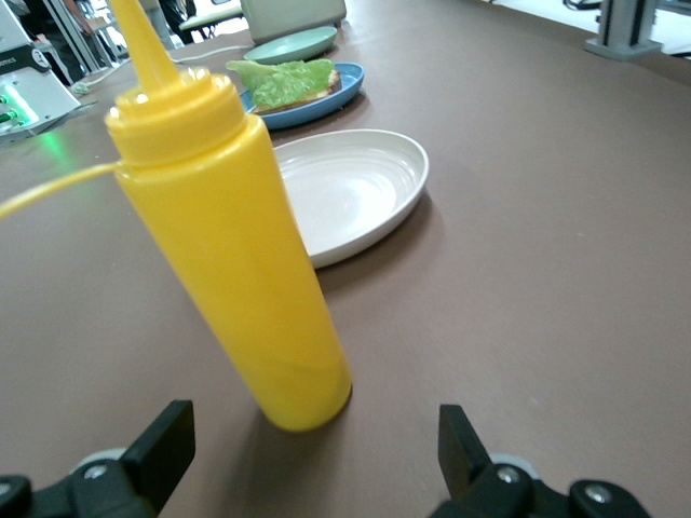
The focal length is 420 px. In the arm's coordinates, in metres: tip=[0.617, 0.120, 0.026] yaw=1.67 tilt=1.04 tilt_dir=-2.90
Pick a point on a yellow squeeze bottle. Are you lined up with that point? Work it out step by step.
Yellow squeeze bottle: pixel (200, 175)
Spot straight below the gripper: (341, 451)
Error right in the picture: about -0.005 m
Error up in the picture: about 0.012 m
Picture right, in the arm's axes = (cos(yaw), sin(yaw)) = (cos(1.67), sin(1.67)) = (-0.099, 0.995)
Picture up, in the arm's axes = (-sin(yaw), cos(yaw)) = (-0.995, -0.099)
Move = error right * picture right + error up * picture up = -0.005 * (-0.099, 0.995) + 0.012 * (-0.995, -0.099) = (-0.011, -0.006) m
New position = tip + move = (0.617, 0.120) + (-0.011, -0.006) = (0.606, 0.114) m
Distance to move = sqrt((-0.011)^2 + (-0.006)^2) = 0.013 m
Lined up (within 0.02 m)? 0.013 < 0.02, so yes
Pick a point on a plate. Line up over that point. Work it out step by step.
Plate: pixel (353, 182)
Spot straight below the gripper: (341, 451)
Error right in the picture: about 0.013 m
Error up in the picture: about 0.231 m
Picture right, in the arm's axes = (cos(yaw), sin(yaw)) = (cos(1.67), sin(1.67)) = (-0.099, 0.995)
Picture up, in the arm's axes = (-sin(yaw), cos(yaw)) = (-0.995, -0.099)
Move = error right * picture right + error up * picture up = 0.013 * (-0.099, 0.995) + 0.231 * (-0.995, -0.099) = (-0.231, -0.010) m
New position = tip + move = (0.617, 0.120) + (-0.231, -0.010) = (0.386, 0.110) m
Distance to move = sqrt((-0.231)^2 + (-0.010)^2) = 0.231 m
Lined up already (within 0.02 m)? 0.231 >= 0.02, so no
